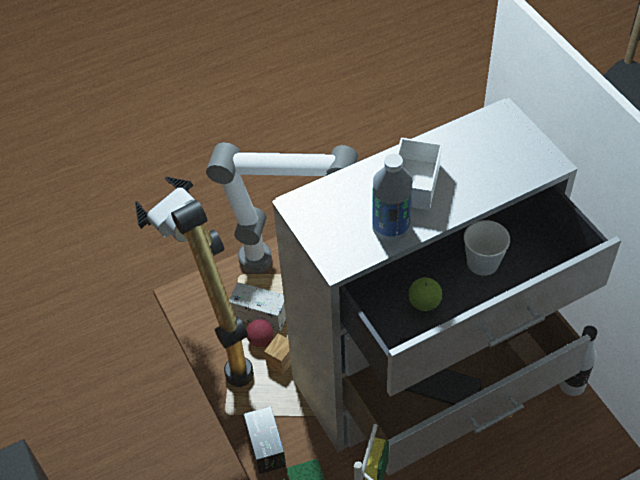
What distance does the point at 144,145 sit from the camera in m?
3.803

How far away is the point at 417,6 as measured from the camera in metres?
4.248

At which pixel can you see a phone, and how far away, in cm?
(447,386), 208.7 cm

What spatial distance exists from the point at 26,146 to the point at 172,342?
111.2 centimetres

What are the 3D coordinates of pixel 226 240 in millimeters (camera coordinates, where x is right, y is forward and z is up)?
(-333, 3506, -2)

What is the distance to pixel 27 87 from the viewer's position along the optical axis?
4023 millimetres

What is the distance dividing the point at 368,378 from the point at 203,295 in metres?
0.564

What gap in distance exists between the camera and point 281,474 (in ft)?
7.159

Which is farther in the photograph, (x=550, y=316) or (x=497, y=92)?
(x=497, y=92)

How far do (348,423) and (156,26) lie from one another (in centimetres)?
260.4

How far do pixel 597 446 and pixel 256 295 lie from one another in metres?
0.858

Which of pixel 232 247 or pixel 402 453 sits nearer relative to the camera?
pixel 402 453

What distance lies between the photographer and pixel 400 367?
1667 mm

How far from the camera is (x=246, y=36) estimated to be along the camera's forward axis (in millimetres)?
4168

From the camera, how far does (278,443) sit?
7.040 ft

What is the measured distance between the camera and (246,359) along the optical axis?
2321 mm

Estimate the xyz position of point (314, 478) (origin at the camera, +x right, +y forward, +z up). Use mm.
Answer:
(-12, 2143, -519)
